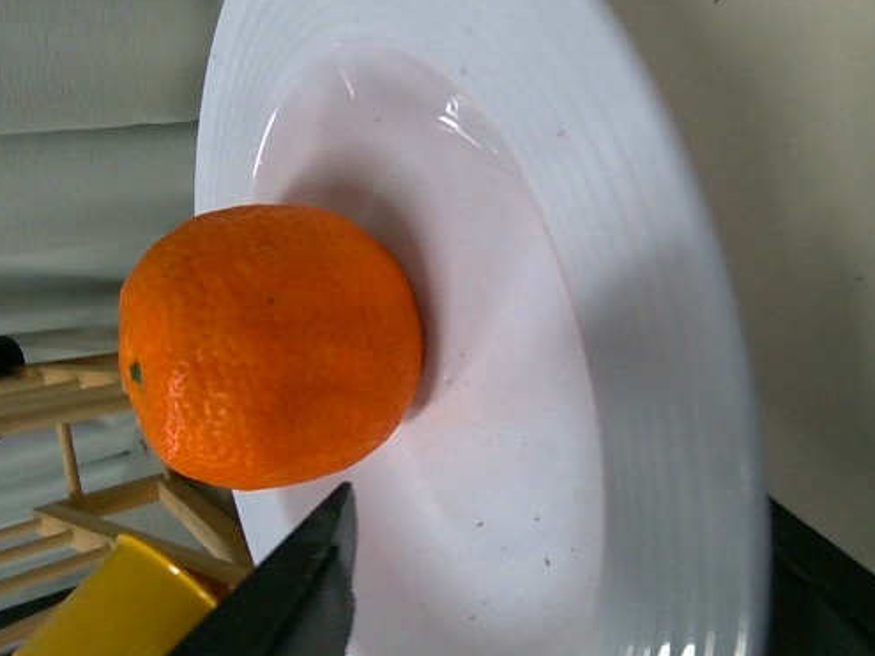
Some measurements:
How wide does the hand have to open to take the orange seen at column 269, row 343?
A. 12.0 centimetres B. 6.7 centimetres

B

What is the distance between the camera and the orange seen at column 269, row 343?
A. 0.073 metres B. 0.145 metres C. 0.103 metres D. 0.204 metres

B

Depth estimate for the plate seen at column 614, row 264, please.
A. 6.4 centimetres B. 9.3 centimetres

B

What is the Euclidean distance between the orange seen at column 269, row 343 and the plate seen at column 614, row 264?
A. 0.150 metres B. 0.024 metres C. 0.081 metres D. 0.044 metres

C

